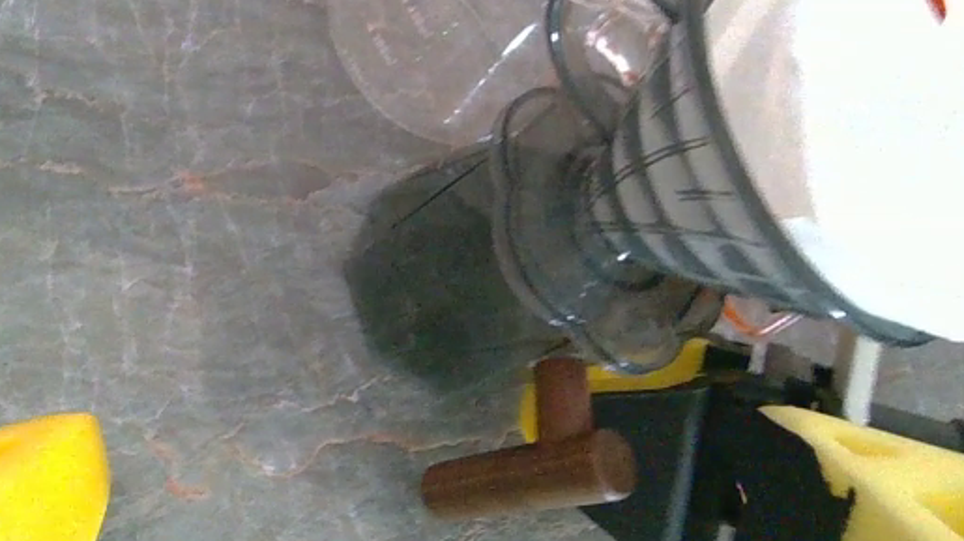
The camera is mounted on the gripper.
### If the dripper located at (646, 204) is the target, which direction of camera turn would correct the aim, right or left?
right

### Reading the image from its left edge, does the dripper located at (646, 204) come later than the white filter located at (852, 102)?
no

